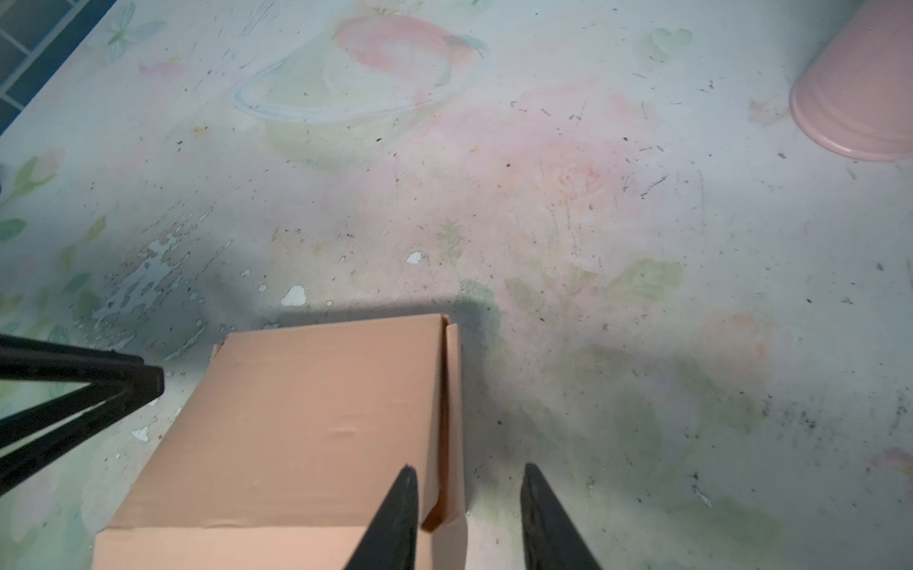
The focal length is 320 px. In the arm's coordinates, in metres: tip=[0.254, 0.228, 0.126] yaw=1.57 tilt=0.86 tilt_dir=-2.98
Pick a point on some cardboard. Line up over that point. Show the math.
Cardboard: pixel (318, 406)
Going straight down, the gripper lands at: (494, 456)
Offset right in the picture ≈ -0.082 m
Offset up in the picture ≈ 0.024 m
Picture right, in the arm's axes = (cos(yaw), sin(yaw)) = (cos(1.57), sin(1.57)) = (0.001, 1.000)
Picture up, in the arm's axes = (-sin(yaw), cos(yaw)) = (-1.000, 0.001)
Move = offset right × picture right + offset up × picture up = -0.082 × (0.001, 1.000) + 0.024 × (-1.000, 0.001) = (-0.024, -0.082) m
Goal = tip + move = (0.254, 0.228) + (-0.024, -0.082) = (0.230, 0.146) m
Distance to move = √((-0.024)² + (-0.082)²) = 0.085 m
Lined up to begin with (within 0.02 m)? 0.085 ≥ 0.02, so no
